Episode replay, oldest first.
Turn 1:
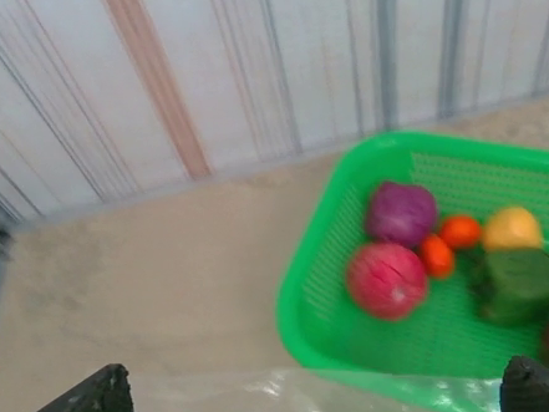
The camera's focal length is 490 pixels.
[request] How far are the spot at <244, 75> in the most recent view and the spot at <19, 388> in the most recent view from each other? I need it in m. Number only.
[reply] 0.412
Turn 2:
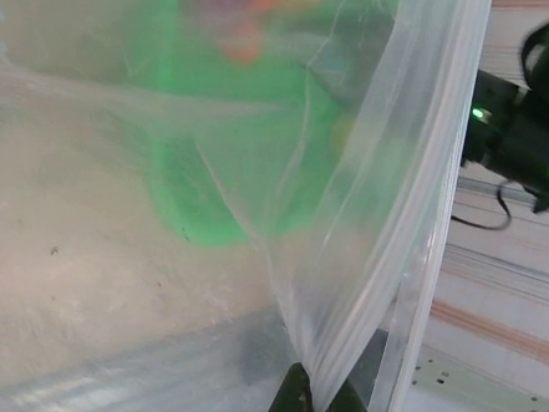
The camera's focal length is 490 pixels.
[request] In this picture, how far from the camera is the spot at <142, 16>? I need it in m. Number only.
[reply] 0.326
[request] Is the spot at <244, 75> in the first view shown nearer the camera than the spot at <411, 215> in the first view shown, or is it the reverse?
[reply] spot at <411, 215> in the first view shown
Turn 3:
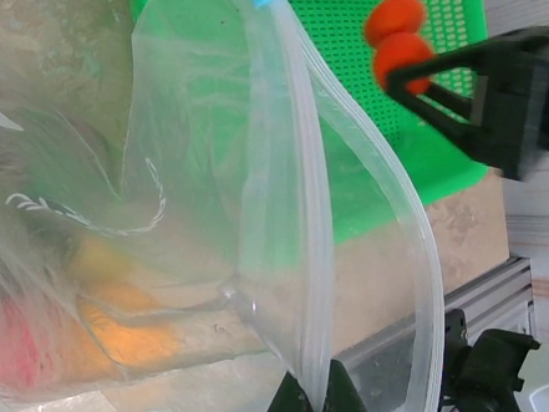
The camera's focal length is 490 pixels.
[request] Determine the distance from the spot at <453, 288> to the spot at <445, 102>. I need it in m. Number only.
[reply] 0.408
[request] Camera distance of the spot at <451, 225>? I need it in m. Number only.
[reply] 0.630
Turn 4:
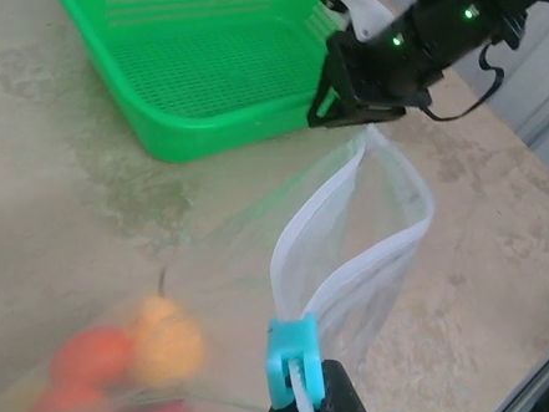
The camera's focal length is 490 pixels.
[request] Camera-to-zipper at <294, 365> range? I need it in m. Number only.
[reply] 0.076
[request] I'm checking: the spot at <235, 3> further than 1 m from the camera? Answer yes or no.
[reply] No.
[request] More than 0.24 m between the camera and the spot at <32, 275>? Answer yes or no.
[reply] Yes.
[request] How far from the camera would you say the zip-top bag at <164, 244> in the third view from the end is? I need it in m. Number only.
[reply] 0.351
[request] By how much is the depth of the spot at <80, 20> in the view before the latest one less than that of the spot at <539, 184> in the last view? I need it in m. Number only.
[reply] 0.340
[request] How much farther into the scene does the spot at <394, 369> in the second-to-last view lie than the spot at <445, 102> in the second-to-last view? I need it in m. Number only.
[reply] 0.257
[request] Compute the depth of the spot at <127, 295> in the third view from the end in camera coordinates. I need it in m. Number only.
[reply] 0.358
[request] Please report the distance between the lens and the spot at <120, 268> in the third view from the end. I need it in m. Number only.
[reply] 0.356
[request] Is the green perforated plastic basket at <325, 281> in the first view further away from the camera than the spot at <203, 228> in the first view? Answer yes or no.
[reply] No.
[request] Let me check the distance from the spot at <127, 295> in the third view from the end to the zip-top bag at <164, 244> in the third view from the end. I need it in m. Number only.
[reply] 0.048
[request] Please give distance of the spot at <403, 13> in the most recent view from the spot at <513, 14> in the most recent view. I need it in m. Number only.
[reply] 0.090
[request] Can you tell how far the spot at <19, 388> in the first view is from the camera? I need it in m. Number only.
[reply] 0.504
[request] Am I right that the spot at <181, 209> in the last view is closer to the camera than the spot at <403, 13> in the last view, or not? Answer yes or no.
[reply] No.
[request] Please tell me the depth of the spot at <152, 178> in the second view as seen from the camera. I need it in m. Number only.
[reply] 0.337
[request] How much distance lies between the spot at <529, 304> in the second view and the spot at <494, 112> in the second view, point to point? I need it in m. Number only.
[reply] 0.563
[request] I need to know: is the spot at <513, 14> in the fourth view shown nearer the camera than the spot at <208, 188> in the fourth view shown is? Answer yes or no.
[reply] Yes.
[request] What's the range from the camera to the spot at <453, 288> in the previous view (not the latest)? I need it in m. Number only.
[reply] 0.634
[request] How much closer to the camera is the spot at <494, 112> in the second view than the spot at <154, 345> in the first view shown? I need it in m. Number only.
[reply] 0.215
